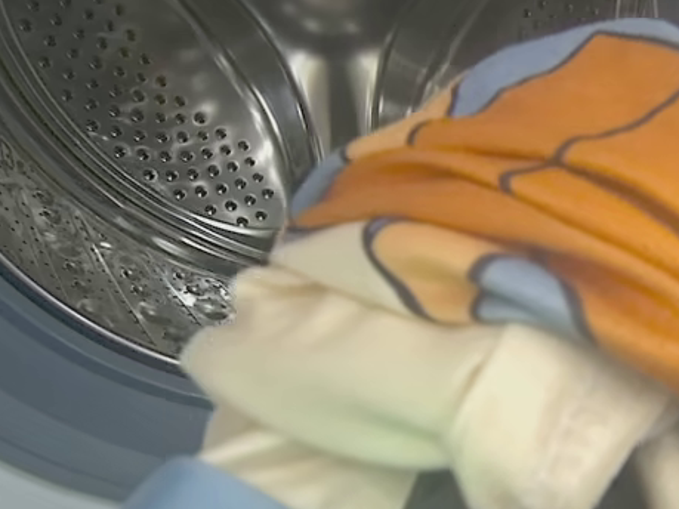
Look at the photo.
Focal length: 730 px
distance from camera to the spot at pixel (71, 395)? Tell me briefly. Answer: Roughly 309 mm from the viewpoint.
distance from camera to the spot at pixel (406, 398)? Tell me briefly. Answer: Roughly 74 mm from the viewpoint.
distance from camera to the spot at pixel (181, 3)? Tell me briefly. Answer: Roughly 525 mm from the viewpoint.
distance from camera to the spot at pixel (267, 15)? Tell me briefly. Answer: Roughly 525 mm from the viewpoint.
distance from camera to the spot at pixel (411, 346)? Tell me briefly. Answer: Roughly 77 mm from the viewpoint.
